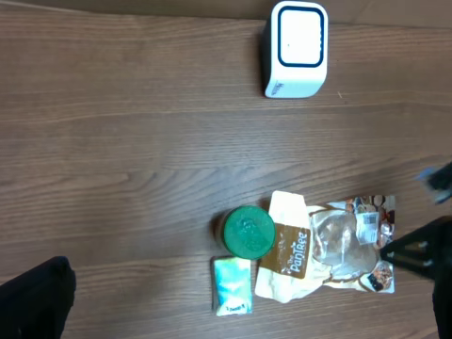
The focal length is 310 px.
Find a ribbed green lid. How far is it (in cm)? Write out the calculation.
Location: (249, 227)
Opposite edges: (222, 233), (275, 233)
Apparent size = 275 - 222 = 53 px
Physical size ≈ 6.6 cm
Depth = focal length · physical size / apparent size = 310 · 6.6 / 53 = 38.6 cm
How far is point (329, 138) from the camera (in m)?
0.518
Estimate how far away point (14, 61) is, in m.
0.437
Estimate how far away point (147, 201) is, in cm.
44.0
